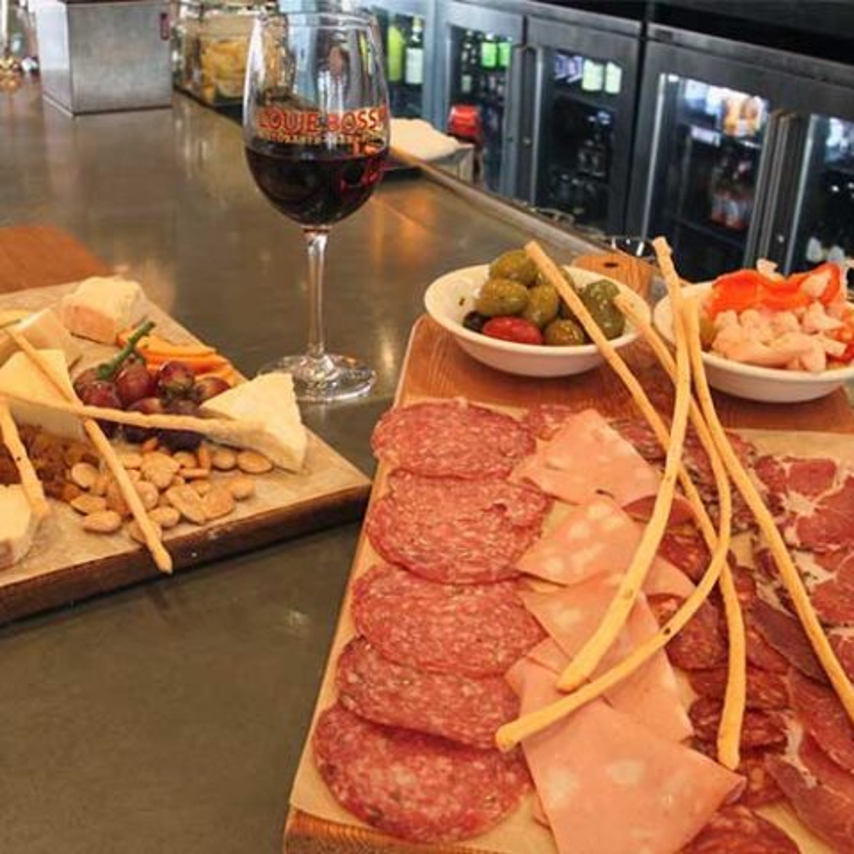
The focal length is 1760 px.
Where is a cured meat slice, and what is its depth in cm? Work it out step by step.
Position in the image: (415, 778)
Endpoints: (314, 751), (515, 806)
Apparent size = √((515 − 314)² + (806 − 751)²) = 208 px
True size ≈ 8.3 cm
Distance = focal length × true size / apparent size = 1760 × 8.3 / 208 = 70.2 cm
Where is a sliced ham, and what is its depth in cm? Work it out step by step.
Position in the image: (641, 625)
Endpoints: (557, 591), (691, 733)
Apparent size = √((691 − 557)² + (733 − 591)²) = 195 px
True size ≈ 8.4 cm
Distance = focal length × true size / apparent size = 1760 × 8.4 / 195 = 75.8 cm
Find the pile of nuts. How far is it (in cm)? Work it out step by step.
Position in the image: (166, 486)
Endpoints: (64, 500), (273, 467)
Apparent size = √((273 − 64)² + (500 − 467)²) = 212 px
True size ≈ 10.5 cm
Distance = focal length × true size / apparent size = 1760 × 10.5 / 212 = 87.2 cm
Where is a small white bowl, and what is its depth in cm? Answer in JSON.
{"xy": [780, 376], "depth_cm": 97.1}
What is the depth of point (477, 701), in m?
0.734
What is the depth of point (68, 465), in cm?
88.1
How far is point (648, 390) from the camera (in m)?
1.018
